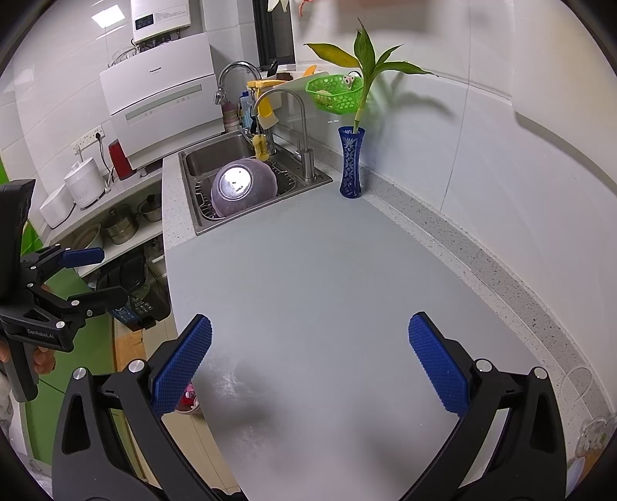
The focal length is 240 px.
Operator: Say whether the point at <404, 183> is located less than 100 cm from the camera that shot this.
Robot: Yes
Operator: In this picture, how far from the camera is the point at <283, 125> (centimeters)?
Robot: 88.5
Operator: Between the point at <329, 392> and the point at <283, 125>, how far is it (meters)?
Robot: 0.941
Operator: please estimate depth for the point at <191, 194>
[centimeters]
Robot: 68.8
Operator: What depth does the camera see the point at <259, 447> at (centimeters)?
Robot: 22.9
